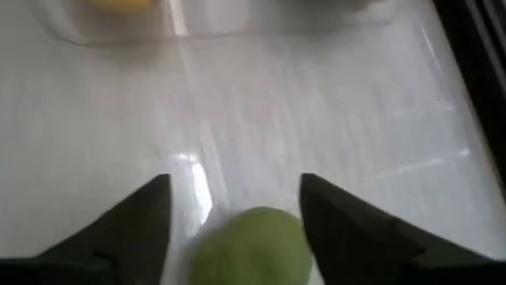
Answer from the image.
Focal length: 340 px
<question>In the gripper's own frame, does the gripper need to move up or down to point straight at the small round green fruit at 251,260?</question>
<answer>It's down in the gripper's frame.</answer>
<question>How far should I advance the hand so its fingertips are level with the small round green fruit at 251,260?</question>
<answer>12 millimeters or so.</answer>
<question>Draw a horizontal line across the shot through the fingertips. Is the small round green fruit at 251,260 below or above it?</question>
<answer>In the shot, the small round green fruit at 251,260 is below the fingertips.</answer>
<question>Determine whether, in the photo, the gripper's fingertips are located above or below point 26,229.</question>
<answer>The gripper's fingertips appear above point 26,229 in the photo.</answer>
